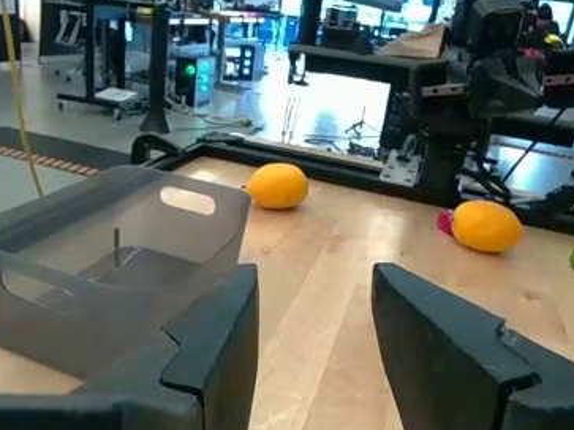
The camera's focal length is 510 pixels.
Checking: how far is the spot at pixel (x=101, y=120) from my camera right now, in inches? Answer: Approximately 163.2 in.
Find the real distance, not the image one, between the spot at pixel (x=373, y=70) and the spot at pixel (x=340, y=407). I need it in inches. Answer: Approximately 43.1 in.
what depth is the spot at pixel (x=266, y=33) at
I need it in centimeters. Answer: Approximately 513.6 cm.
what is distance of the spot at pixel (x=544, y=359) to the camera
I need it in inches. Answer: Approximately 2.6 in.
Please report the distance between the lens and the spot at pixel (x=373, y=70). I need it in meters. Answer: Approximately 1.296 m.
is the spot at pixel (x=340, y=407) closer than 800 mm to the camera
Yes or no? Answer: Yes.
